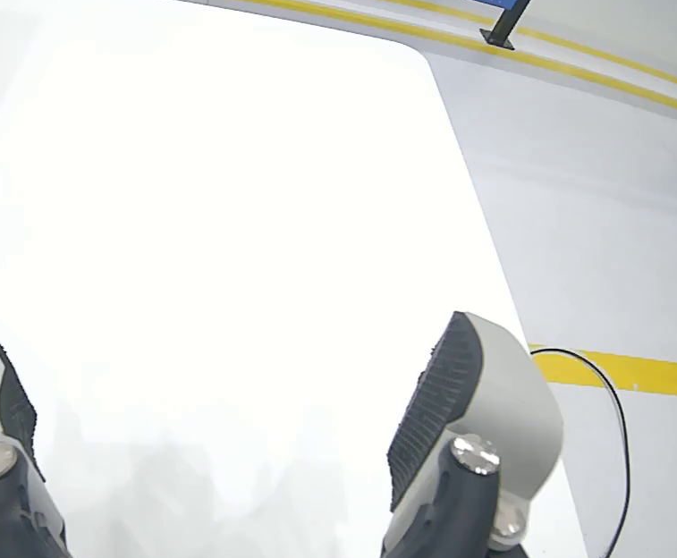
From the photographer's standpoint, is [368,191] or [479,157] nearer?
[368,191]

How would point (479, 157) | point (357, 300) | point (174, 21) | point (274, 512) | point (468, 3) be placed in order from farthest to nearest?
point (468, 3) → point (479, 157) → point (174, 21) → point (357, 300) → point (274, 512)

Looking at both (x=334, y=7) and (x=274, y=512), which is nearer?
(x=274, y=512)

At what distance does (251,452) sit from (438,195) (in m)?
0.24

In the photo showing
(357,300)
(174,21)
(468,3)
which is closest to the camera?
(357,300)

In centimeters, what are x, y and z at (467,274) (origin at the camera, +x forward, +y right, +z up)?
(31.1, 8.4, -0.2)

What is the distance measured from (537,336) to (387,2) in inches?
65.56

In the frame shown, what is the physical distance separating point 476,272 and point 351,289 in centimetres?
9.5

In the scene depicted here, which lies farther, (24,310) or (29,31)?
(29,31)

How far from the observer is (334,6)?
6.267 ft

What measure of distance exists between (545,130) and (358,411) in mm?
1921

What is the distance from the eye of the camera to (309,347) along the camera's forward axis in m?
0.24

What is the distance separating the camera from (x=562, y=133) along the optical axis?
188.8 cm

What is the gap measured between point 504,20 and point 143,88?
2.24m

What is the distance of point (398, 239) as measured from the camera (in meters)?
0.31

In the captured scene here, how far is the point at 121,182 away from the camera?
0.26m

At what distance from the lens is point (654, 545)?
933mm

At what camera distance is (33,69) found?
0.988 ft

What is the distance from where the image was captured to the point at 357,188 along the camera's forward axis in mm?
327

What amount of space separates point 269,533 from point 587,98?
8.055 ft

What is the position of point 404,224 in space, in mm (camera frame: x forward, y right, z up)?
(320, 45, 33)

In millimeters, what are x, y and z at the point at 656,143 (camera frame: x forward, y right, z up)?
(2109, 1352, 564)

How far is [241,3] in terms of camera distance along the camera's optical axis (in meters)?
1.77
